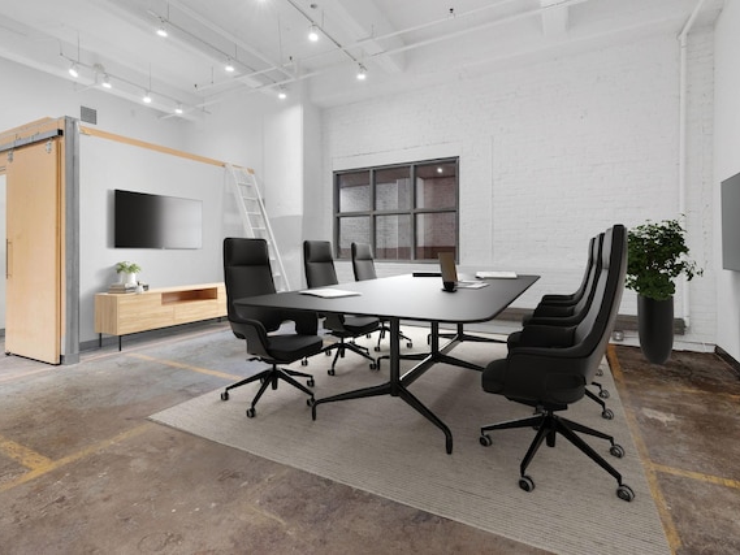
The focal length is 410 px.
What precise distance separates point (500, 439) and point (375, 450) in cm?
72

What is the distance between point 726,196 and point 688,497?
322 cm

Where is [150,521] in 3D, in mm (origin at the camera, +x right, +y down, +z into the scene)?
(-890, 988, 1644)

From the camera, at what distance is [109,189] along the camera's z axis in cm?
488

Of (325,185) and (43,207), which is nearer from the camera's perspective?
(43,207)

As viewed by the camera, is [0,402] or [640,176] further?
[640,176]

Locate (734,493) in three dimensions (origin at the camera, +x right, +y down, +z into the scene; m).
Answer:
(1.61, 0.96, 1.87)

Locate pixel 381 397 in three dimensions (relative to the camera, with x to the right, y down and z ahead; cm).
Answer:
(8, 89, 306)

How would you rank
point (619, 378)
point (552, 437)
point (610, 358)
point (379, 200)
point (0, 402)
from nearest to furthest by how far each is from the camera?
point (552, 437) → point (0, 402) → point (619, 378) → point (610, 358) → point (379, 200)

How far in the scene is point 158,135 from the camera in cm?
761

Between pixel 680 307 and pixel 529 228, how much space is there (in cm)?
188

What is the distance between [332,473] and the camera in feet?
6.59

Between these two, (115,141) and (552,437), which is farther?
(115,141)

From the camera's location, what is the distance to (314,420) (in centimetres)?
262

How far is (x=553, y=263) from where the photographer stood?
17.7ft

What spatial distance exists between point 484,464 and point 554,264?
3908mm

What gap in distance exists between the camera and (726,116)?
4114 millimetres

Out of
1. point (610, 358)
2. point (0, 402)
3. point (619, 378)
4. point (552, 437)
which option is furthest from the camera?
point (610, 358)

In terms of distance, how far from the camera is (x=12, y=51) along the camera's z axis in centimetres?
524

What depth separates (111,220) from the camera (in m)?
4.90

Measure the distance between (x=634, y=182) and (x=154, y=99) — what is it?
7.33 meters

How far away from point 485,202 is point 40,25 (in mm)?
6289

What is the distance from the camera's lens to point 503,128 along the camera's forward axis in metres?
5.64
